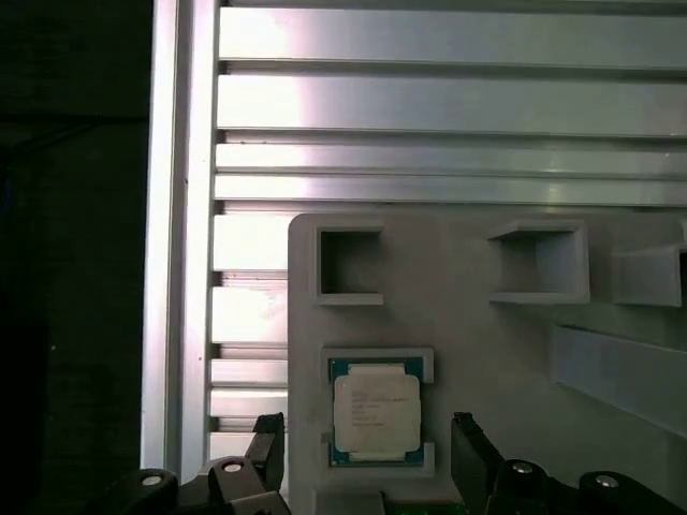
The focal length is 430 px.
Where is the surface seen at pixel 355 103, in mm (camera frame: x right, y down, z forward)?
(8, -90, 241)

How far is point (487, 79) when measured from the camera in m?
0.24

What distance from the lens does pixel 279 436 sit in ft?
0.45

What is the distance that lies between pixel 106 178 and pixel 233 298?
3.391 ft

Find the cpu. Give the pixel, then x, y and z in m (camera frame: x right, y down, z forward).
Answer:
(375,411), at (0.017, 0.074, 0.211)

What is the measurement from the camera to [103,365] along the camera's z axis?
1062 millimetres

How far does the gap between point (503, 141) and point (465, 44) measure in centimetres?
6.0

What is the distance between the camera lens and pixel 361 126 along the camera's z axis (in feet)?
0.79

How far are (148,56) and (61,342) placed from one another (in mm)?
764

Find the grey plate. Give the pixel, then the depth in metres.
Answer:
[483,354], 0.228 metres

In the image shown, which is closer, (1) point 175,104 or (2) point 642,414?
(2) point 642,414

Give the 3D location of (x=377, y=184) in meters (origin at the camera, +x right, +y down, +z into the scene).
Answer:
(0.020, -0.044, 0.239)

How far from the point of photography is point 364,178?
23.9 cm

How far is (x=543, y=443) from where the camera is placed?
0.23m

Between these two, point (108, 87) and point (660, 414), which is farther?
point (108, 87)

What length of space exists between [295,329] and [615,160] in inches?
8.04

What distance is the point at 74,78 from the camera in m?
1.09

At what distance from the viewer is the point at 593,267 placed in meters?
0.23

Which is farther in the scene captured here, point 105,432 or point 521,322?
point 105,432
